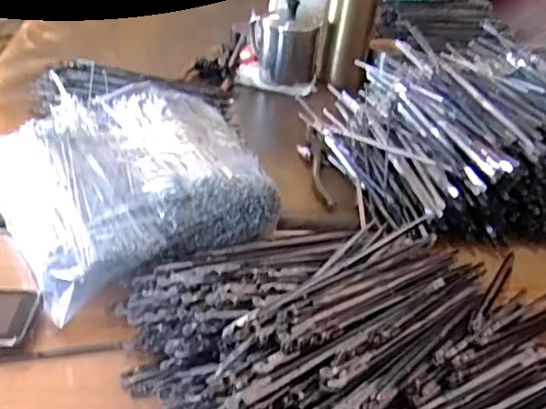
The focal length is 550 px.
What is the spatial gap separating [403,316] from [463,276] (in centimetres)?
10.2

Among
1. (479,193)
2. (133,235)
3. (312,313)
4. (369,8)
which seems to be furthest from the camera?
(369,8)

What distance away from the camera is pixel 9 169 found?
0.47 meters

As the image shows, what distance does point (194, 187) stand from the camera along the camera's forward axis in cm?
44.3

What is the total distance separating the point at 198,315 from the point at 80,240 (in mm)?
109

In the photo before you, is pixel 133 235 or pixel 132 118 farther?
pixel 132 118

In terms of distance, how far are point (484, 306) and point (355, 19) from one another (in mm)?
510

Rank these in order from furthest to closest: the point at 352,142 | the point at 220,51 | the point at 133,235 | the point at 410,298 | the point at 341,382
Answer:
the point at 220,51 > the point at 352,142 > the point at 133,235 > the point at 410,298 > the point at 341,382

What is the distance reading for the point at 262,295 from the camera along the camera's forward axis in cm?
35.9

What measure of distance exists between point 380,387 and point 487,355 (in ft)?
0.34

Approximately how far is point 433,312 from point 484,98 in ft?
0.89

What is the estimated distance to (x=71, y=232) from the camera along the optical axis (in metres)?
0.41

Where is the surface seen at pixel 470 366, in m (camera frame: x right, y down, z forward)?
(0.118, 0.097, 0.331)

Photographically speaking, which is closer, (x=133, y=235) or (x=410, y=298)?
(x=410, y=298)

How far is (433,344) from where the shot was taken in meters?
0.33

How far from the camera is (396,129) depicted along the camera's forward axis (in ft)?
1.95

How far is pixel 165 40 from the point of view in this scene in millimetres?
907

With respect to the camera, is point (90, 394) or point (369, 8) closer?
point (90, 394)

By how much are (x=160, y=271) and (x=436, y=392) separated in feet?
0.66

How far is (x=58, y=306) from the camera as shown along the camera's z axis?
0.37 meters

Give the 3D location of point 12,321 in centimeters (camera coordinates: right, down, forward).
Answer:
(-18.5, 8.3, 38.4)

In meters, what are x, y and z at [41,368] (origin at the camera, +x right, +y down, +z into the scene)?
(-0.160, 0.113, 0.374)

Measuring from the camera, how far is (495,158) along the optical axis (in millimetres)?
484
